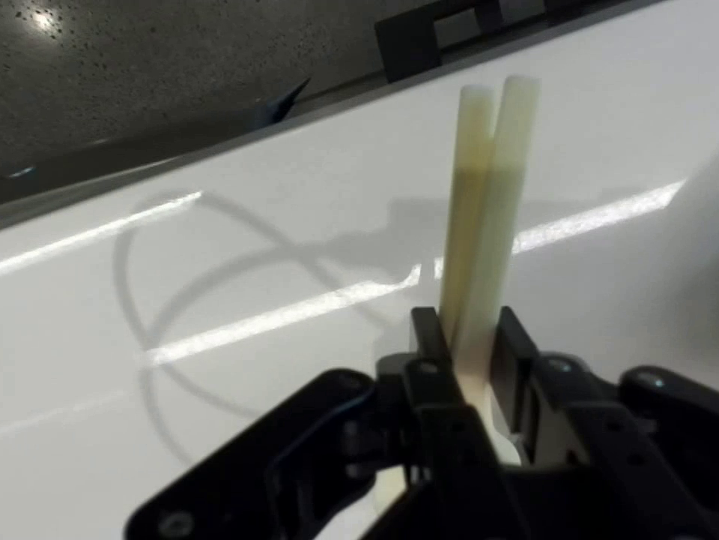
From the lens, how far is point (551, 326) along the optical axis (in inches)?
10.99

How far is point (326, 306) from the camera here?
0.270 metres

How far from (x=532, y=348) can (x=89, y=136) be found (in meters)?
1.102

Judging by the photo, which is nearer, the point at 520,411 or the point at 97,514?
the point at 520,411

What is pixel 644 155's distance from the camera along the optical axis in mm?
243

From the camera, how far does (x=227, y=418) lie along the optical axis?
0.299 meters

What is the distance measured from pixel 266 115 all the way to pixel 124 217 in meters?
0.137

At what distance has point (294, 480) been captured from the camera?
3.87 inches

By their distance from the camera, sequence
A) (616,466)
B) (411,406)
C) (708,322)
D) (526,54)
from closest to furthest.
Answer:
(616,466), (411,406), (526,54), (708,322)

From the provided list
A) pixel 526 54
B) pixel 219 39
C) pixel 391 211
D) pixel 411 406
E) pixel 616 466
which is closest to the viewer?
pixel 616 466

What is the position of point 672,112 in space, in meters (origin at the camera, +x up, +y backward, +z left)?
(0.068, -0.235, -0.134)

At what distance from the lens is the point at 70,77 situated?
101.2cm

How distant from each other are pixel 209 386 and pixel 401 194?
143 millimetres

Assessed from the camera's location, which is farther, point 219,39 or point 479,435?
point 219,39

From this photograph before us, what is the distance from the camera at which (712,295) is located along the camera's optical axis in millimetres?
274

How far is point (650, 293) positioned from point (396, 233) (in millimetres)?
132

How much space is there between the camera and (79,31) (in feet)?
3.222

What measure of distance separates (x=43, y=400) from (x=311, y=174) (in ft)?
0.618

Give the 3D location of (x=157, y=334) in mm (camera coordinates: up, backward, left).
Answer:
(-32, -275, 100)

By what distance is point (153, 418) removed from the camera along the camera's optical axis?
29.7cm

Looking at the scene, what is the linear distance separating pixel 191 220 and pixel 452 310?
5.69 inches

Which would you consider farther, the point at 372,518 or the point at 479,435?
the point at 372,518

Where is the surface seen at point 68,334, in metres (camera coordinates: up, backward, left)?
(-0.032, -0.273, 0.144)
